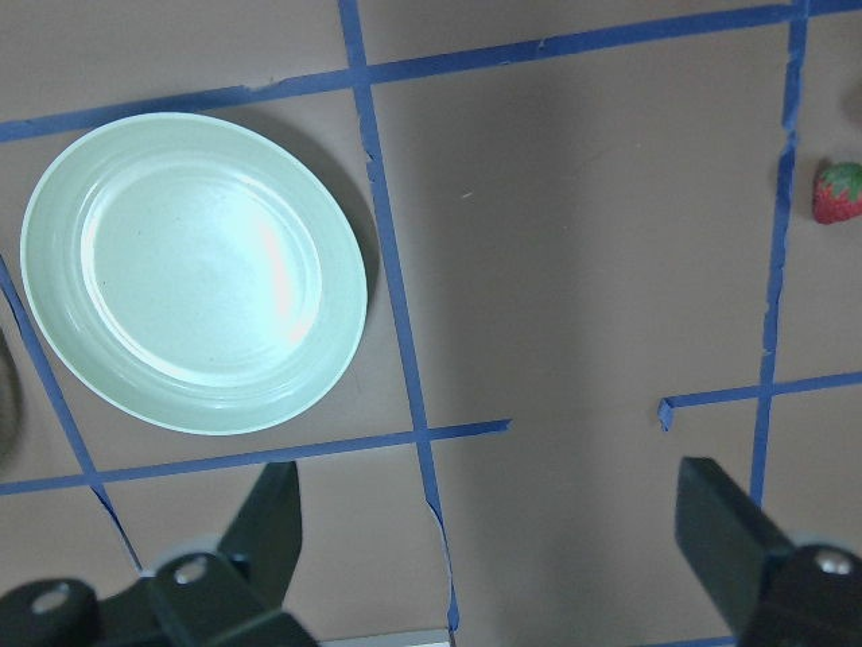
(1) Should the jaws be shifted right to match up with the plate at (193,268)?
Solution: Nope.
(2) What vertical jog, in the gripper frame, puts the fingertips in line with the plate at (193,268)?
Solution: Up 2.4 cm.
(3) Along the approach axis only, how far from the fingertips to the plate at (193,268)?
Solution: Approximately 22.6 cm.
